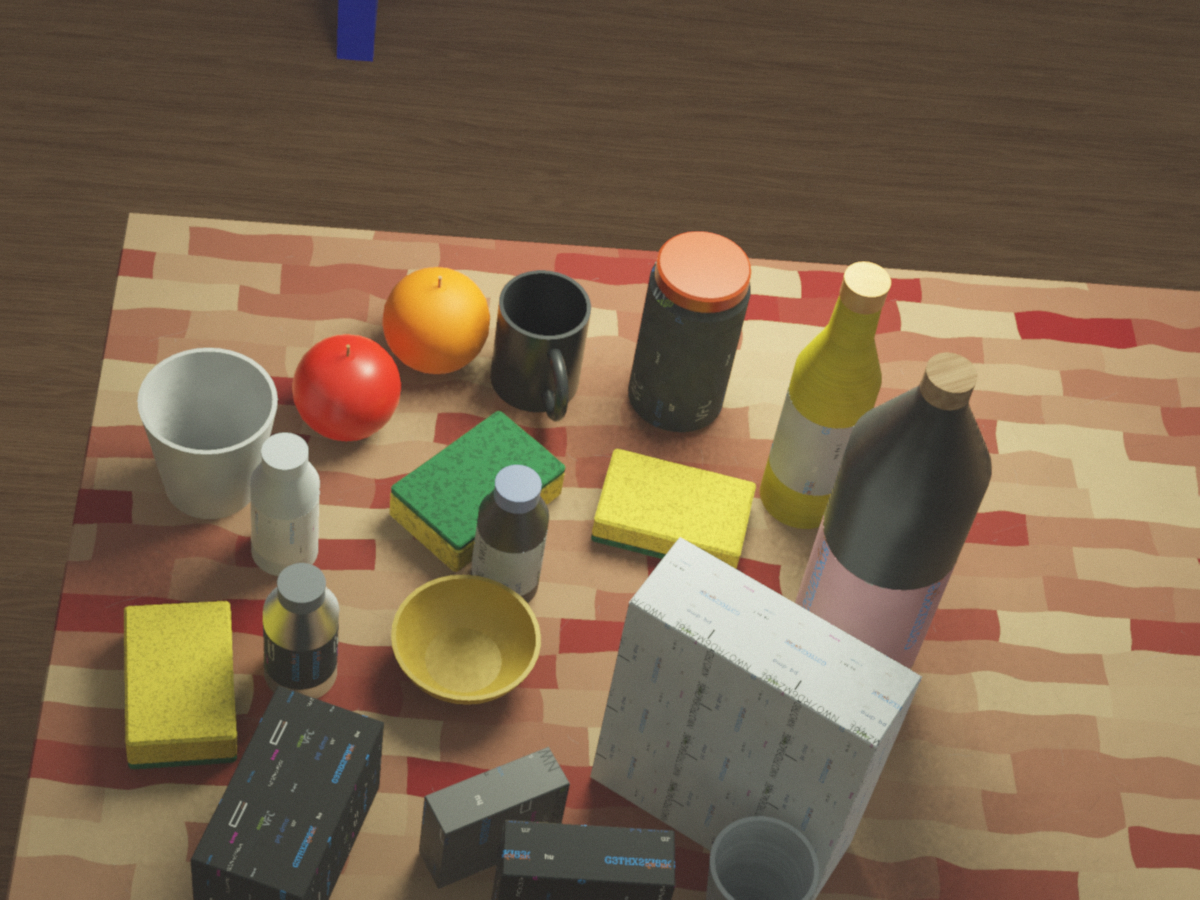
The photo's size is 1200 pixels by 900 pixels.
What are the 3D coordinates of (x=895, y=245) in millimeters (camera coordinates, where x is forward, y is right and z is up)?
(2623, 359, 248)

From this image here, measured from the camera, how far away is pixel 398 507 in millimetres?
1495

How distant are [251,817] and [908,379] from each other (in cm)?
64.3

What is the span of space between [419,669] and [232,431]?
0.228 metres

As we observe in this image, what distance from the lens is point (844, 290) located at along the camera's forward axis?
4.553ft

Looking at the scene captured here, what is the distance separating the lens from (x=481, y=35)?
2.773 m

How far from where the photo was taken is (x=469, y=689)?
142.8cm

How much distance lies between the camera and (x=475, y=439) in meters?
1.523

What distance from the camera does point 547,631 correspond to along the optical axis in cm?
146.8

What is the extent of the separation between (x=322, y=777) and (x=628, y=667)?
194mm

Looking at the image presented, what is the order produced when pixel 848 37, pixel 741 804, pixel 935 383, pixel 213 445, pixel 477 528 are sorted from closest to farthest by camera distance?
1. pixel 935 383
2. pixel 741 804
3. pixel 477 528
4. pixel 213 445
5. pixel 848 37

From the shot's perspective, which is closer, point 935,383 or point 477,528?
point 935,383

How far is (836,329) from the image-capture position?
141.2 cm

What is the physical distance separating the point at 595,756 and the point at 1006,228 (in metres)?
1.457

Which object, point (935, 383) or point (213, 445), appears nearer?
point (935, 383)

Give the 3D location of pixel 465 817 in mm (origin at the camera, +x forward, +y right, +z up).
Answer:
(1293, -81, -220)

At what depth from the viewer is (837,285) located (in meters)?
1.702
